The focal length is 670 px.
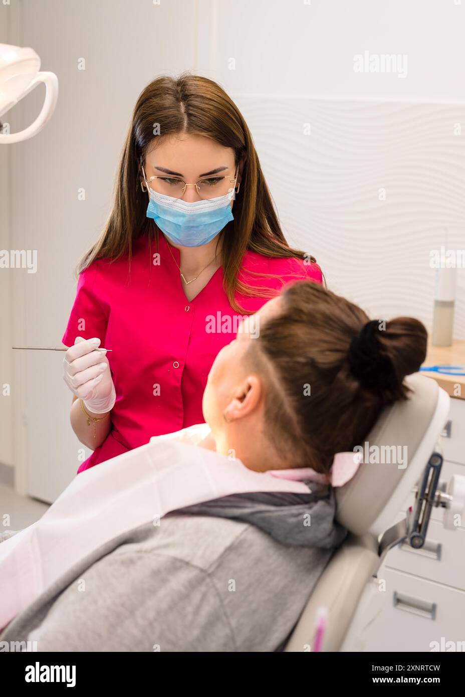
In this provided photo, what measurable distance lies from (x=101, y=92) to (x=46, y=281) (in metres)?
0.84

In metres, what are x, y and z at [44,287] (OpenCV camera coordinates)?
(-0.84, -0.28, 3.03)

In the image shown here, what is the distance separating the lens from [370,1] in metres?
2.22

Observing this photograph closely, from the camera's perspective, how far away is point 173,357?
154 centimetres

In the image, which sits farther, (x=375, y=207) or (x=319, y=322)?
(x=375, y=207)

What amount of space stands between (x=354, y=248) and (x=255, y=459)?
1.50 metres

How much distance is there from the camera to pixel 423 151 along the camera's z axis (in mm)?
2242

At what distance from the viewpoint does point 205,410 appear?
110 cm

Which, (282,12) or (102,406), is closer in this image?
(102,406)

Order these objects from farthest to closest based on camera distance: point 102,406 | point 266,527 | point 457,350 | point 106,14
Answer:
point 106,14 > point 457,350 > point 102,406 > point 266,527

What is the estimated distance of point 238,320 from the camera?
1.55 meters

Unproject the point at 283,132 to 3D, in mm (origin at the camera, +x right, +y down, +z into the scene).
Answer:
(186, -781, 2443)

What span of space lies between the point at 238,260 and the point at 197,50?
4.39 feet

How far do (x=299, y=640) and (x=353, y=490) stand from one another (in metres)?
0.21

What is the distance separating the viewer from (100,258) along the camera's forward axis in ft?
5.39

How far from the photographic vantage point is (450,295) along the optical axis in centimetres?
220

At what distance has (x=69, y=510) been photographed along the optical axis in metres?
1.16

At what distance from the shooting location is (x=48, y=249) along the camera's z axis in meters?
2.99

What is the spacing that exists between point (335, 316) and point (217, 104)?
2.24 feet

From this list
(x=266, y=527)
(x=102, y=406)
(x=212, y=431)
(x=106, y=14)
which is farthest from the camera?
(x=106, y=14)

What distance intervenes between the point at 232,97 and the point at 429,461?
6.28 ft

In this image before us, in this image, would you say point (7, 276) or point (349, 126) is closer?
point (349, 126)

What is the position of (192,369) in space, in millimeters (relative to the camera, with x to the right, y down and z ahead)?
(-91, 48, 1535)
